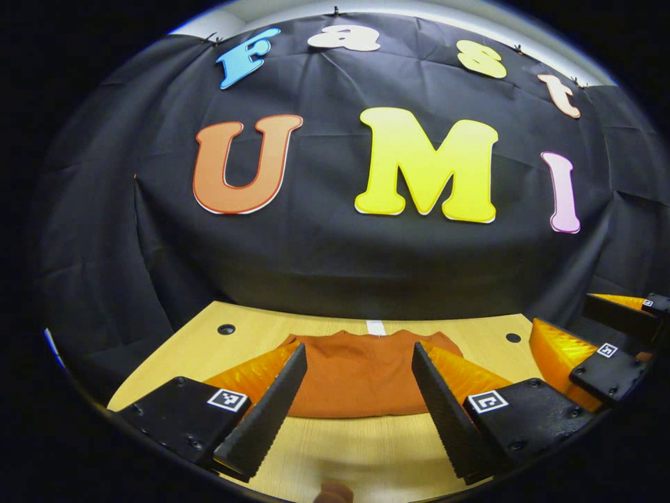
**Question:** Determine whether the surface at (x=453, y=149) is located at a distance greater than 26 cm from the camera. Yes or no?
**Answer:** Yes

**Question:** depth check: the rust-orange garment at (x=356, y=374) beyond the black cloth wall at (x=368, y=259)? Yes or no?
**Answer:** No

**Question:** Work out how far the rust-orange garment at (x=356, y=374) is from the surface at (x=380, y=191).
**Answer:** 46.9 cm

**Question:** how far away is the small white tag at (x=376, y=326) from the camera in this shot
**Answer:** 60.7 cm

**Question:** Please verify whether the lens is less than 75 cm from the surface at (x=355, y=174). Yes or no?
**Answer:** Yes

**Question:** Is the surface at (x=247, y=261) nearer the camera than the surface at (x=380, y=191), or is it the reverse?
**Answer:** The surface at (x=380, y=191)

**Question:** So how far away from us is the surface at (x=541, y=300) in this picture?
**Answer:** 51.7 cm

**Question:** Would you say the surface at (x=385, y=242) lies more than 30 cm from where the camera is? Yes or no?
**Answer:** Yes

